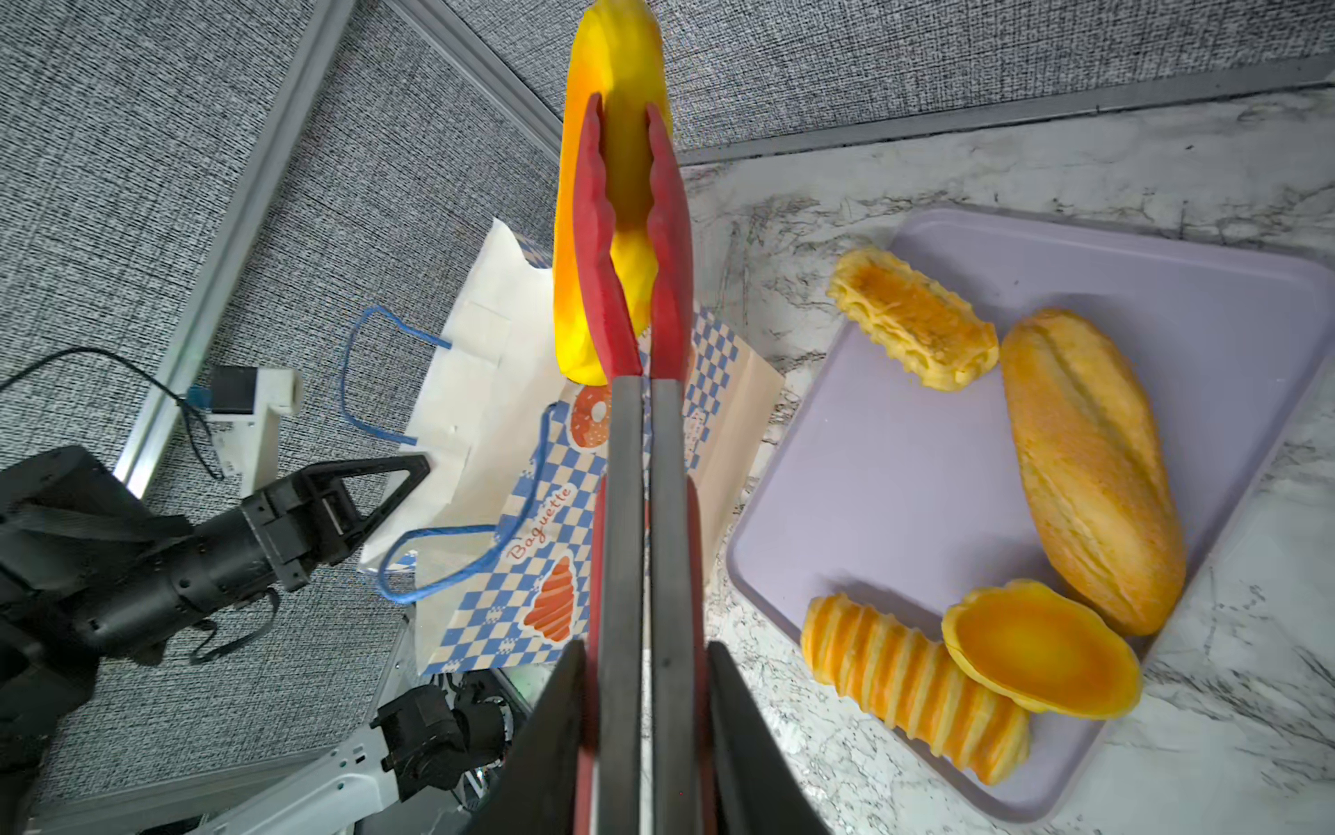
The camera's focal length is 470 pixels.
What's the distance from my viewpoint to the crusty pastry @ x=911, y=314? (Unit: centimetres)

About 38.3cm

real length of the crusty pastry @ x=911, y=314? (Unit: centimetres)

About 14.3cm

